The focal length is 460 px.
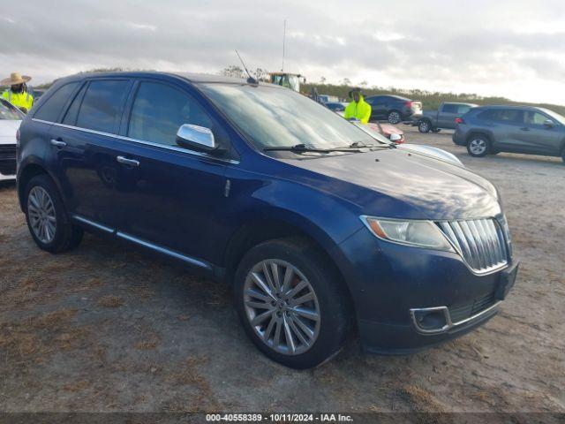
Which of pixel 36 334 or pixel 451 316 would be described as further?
pixel 36 334

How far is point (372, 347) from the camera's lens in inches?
101

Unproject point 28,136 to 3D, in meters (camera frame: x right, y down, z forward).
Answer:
(-2.57, -0.76, 4.68)

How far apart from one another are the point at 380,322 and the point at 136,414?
137cm

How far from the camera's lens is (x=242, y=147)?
9.96ft

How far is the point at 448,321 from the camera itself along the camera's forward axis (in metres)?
2.54

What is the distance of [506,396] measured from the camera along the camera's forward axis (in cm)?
267

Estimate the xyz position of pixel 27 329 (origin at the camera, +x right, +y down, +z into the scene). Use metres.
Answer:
(-1.77, 0.81, 3.21)

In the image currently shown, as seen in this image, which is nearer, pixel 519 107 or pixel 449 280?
pixel 449 280

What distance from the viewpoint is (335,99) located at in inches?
1312

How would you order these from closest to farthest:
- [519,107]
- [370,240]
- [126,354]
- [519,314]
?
[370,240]
[126,354]
[519,314]
[519,107]

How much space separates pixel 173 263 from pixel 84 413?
127 centimetres

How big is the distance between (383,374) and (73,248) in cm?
339

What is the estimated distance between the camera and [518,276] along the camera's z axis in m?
4.47

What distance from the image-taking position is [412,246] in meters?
2.43

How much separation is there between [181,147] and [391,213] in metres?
1.58

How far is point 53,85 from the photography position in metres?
4.80

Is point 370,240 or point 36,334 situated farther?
point 36,334

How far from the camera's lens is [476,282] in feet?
8.46

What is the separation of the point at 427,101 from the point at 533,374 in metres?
45.8

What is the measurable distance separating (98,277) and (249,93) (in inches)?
82.8

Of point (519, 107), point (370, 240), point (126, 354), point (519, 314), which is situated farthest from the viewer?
point (519, 107)

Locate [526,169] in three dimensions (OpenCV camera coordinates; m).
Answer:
(6.54, -1.15, 12.38)
